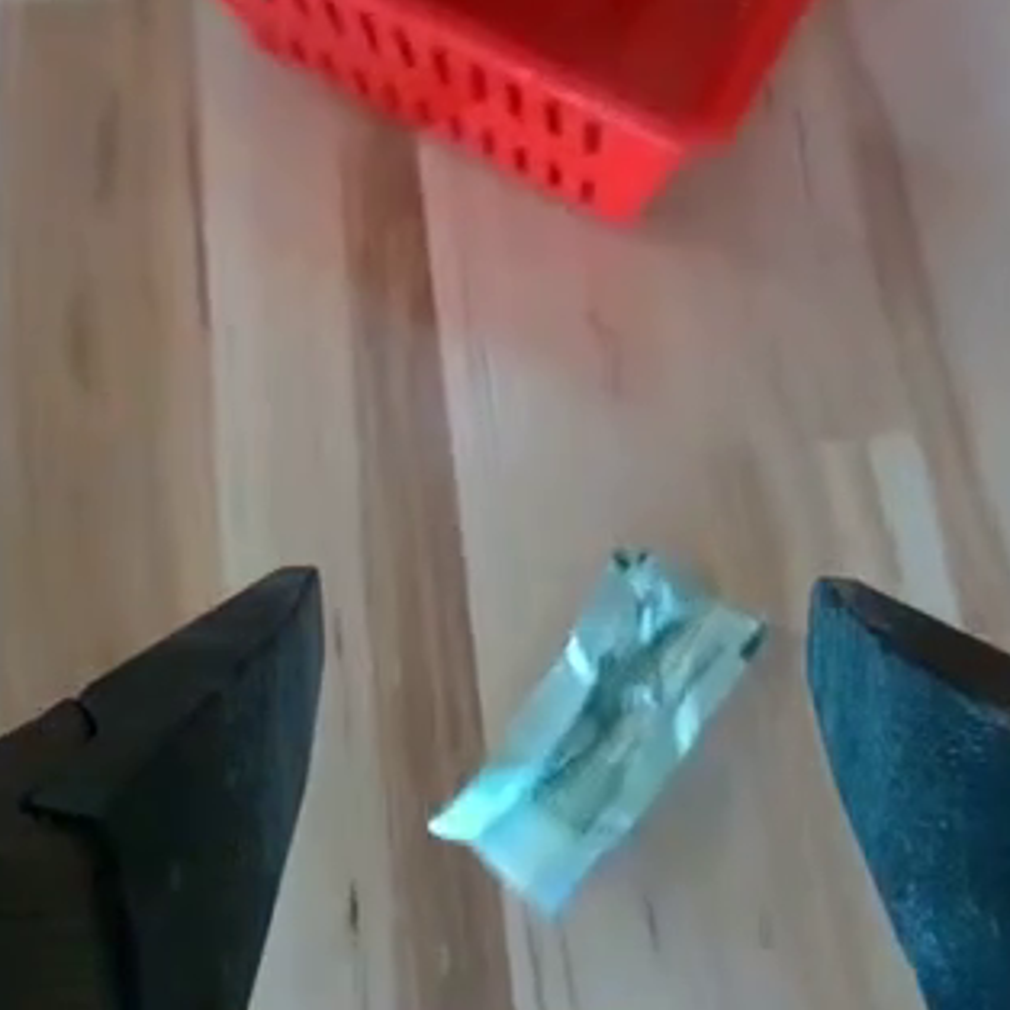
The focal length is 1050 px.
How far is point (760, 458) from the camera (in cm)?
19.8
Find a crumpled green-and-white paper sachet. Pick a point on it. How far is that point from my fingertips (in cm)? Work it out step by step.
Where the fingertips would meet: pixel (583, 632), depth ~ 11.0 cm
Crumpled green-and-white paper sachet: pixel (599, 728), depth ~ 17.9 cm
Ahead = object depth - fingertip depth = 17.9 - 11.0 = 6.9 cm
Right of the fingertips ~ 0.9 cm
Down from the fingertips ~ 2.9 cm
Straight-line distance = sqrt(ahead**2 + right**2 + down**2) = sqrt(6.9**2 + 0.9**2 + 2.9**2) = 7.5 cm
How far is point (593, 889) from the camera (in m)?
0.176
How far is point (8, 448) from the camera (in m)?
0.198
